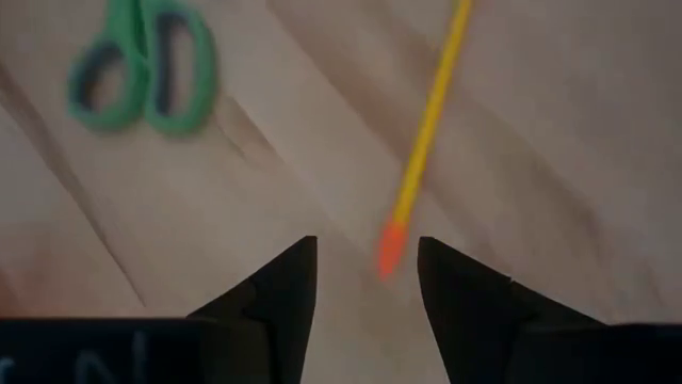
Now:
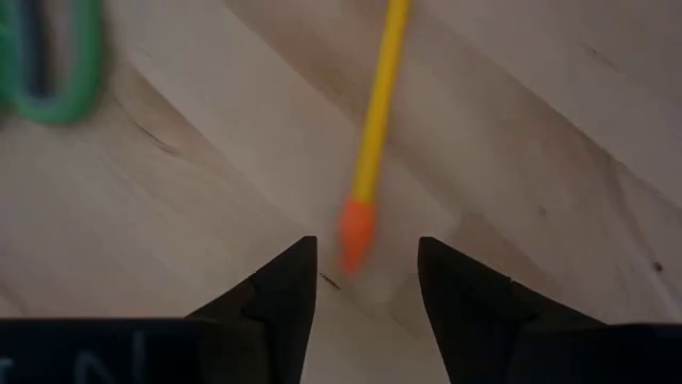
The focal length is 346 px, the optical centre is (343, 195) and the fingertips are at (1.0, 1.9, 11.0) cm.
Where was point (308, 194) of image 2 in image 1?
[356, 212]
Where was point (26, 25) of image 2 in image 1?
[160, 58]
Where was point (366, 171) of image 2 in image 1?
[405, 199]
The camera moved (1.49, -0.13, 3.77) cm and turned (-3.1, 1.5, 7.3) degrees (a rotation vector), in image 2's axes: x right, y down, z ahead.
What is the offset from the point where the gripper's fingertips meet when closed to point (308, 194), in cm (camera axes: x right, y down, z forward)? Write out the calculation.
Same point in image 1: (356, 212)
Lens distortion: small
Without the rotation = (356, 212) rotated by (3.1, -1.5, -7.3) degrees = (348, 192)
Parallax in x = 348 - 308 = 40 px
Pixels from centre = 348 - 343 = 5 px
Depth = (focal length · move right - pixels from centre · move ahead) / parallax = (346 · 1.49 - 5 · 3.77) / 40 = (515.54 - 18.85) / 40 = 496.69 / 40 = 12.4 cm
Right of the camera = (x - centre x) · depth / focal length = (308 - 343) · 12.4 / 346 = -1.3 cm
Down from the camera = (y - centre y) · depth / focal length = (194 - 195) · 12.4 / 346 = 0.0 cm
Offset = (right, down, depth) - fingertips = (-1.3, 0.0, 12.4) - (1.0, 1.9, 11.0) = (-2.3, -1.9, 1.4) cm
Is that point where the fingertips would close? no
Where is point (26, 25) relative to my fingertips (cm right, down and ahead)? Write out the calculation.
Same point in image 1: (160, 58)
Lens distortion: small
Without the rotation = (160, 58) rotated by (3.1, -1.5, -7.3) degrees = (126, 60)
Parallax in x = 126 - 26 = 100 px
Pixels from centre = 126 - 343 = -217 px
Depth = (focal length · move right - pixels from centre · move ahead) / parallax = (346 · 1.49 - (-217) · 3.77) / 100 = (515.54 - (-818.09)) / 100 = 1333.63 / 100 = 13.3 cm
Right of the camera = (x - centre x) · depth / focal length = (26 - 343) · 13.3 / 346 = -12.2 cm
Down from the camera = (y - centre y) · depth / focal length = (25 - 195) · 13.3 / 346 = -6.5 cm
Offset = (right, down, depth) - fingertips = (-12.2, -6.5, 13.3) - (1.0, 1.9, 11.0) = (-13.2, -8.4, 2.3) cm
Is that point where the fingertips would close? no
